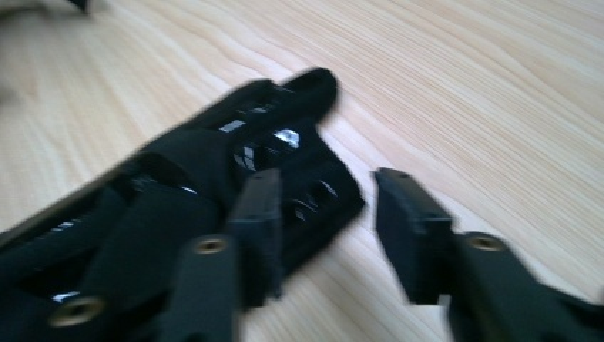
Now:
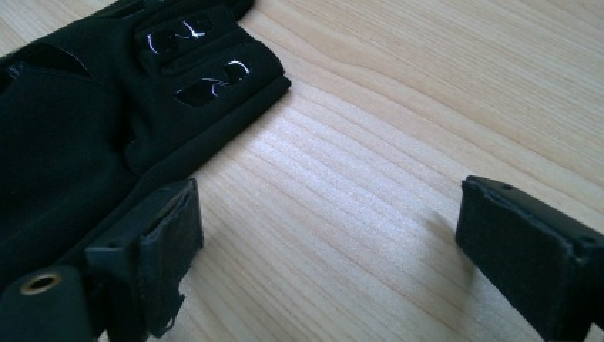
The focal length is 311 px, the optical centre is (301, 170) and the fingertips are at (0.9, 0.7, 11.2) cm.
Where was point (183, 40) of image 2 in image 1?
[273, 154]
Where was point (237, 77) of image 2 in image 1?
[320, 199]
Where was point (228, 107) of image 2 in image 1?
[310, 227]
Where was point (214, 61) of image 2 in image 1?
[301, 181]
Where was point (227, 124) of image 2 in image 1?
[307, 244]
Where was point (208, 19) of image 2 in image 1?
[296, 132]
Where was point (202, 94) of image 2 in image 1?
[288, 216]
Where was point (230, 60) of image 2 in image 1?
[316, 180]
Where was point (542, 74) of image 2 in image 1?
out of view
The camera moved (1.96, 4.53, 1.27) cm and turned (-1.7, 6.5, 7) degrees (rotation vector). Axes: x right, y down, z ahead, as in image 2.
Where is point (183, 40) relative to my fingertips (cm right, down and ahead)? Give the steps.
In image 1: (273, 154)
Lens distortion: small
With the camera's turn undone = (273, 154) rotated by (1.7, -6.5, -7) degrees = (235, 150)
Shift in y = 150 - 40 = 110 px
Pixels from centre = 150 - 170 = -20 px
Depth = (focal length * move down - pixels from centre * move ahead) / shift = (311 * 4.53 - (-20) * 1.27) / 110 = (1408.83 - (-25.4)) / 110 = 1434.23 / 110 = 13.0 cm
Right of the camera = (x - centre x) * depth / focal length = (183 - 301) * 13.0 / 311 = -4.9 cm
Down from the camera = (y - centre y) * depth / focal length = (40 - 170) * 13.0 / 311 = -5.4 cm
From the fingertips = (right, down, depth) - fingertips = (-4.9, -5.4, 13.0) - (0.9, 0.7, 11.2) = (-5.8, -6.1, 1.8) cm
Would the fingertips close on that exact spot? no
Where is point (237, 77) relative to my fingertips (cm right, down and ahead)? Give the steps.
In image 1: (320, 199)
Lens distortion: small
With the camera's turn undone = (320, 199) rotated by (1.7, -6.5, -7) degrees = (288, 189)
Shift in y = 189 - 77 = 112 px
Pixels from centre = 189 - 170 = 19 px
Depth = (focal length * move down - pixels from centre * move ahead) / shift = (311 * 4.53 - 19 * 1.27) / 112 = (1408.83 - 24.13) / 112 = 1384.7 / 112 = 12.4 cm
Right of the camera = (x - centre x) * depth / focal length = (237 - 301) * 12.4 / 311 = -2.6 cm
Down from the camera = (y - centre y) * depth / focal length = (77 - 170) * 12.4 / 311 = -3.7 cm
From the fingertips = (right, down, depth) - fingertips = (-2.6, -3.7, 12.4) - (0.9, 0.7, 11.2) = (-3.5, -4.4, 1.2) cm
Would the fingertips close on that exact spot? no
